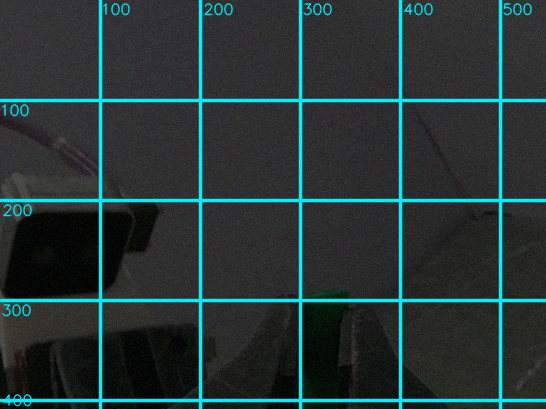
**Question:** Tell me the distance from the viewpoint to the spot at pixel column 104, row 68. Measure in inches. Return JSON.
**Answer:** {"estimate_in": 28.8}

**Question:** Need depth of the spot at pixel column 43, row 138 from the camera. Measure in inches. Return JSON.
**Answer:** {"estimate_in": 12.6}

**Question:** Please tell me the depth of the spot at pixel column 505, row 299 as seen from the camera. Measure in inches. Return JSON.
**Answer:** {"estimate_in": 28.3}

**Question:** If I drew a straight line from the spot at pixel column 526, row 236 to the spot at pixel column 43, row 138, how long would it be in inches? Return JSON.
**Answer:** {"estimate_in": 25.1}

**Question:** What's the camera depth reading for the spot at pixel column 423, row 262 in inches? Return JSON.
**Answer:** {"estimate_in": 35.9}

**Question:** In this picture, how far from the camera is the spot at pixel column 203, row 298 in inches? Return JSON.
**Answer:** {"estimate_in": 30.9}

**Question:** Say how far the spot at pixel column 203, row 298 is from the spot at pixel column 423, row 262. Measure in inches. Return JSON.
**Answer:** {"estimate_in": 12.5}

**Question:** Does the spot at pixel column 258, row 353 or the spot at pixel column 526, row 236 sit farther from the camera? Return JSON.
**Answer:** {"estimate": "spot at pixel column 526, row 236"}

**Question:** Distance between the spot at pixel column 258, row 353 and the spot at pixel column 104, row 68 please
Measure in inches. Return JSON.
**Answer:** {"estimate_in": 26.2}

